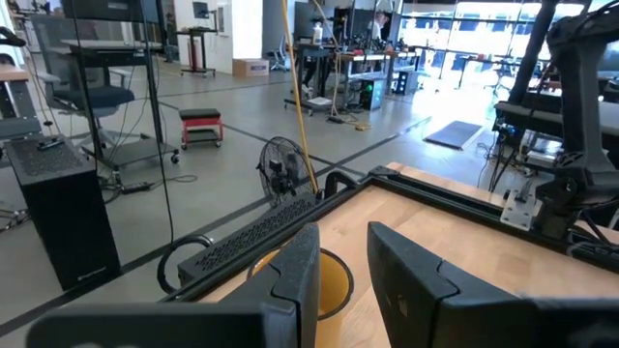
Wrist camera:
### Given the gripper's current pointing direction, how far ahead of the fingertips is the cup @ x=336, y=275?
That'd be 20.5 cm.

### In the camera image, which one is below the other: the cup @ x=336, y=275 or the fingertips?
In the camera image, the cup @ x=336, y=275 is below the fingertips.

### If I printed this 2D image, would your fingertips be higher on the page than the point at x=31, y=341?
Yes.

